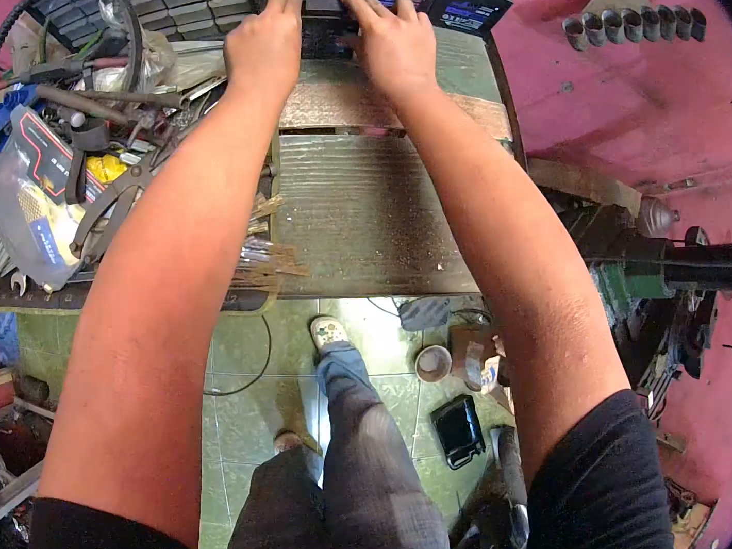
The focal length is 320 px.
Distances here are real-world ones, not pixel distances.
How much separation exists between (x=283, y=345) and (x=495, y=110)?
988 mm

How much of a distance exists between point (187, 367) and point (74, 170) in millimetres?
279

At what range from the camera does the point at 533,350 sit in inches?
7.77

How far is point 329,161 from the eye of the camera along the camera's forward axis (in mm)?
375

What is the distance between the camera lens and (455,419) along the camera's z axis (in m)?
1.19

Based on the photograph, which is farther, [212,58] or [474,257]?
[212,58]

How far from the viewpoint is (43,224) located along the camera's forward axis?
23.1 cm

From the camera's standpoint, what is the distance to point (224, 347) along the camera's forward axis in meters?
1.05

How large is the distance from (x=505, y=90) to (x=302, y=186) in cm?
36.5

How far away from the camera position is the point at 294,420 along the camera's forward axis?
3.655 feet

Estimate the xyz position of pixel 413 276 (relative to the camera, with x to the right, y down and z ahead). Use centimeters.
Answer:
(6.0, 0.3, 39.4)

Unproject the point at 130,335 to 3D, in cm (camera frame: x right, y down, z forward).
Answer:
(-11.7, 3.1, 12.5)

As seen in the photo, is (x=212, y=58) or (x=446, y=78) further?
(x=446, y=78)

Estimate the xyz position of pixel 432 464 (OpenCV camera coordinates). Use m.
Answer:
(0.320, 0.823, 1.198)

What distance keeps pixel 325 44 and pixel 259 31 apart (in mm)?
128

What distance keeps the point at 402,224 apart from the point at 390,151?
0.10 metres

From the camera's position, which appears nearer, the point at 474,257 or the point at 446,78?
the point at 474,257

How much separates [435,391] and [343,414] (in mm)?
566

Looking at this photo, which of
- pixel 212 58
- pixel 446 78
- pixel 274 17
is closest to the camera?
pixel 274 17

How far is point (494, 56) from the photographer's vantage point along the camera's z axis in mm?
433

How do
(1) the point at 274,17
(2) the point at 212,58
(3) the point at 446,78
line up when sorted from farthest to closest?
(3) the point at 446,78
(2) the point at 212,58
(1) the point at 274,17

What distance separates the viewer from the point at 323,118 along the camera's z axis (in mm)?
371

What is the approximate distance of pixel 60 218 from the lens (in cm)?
24.3
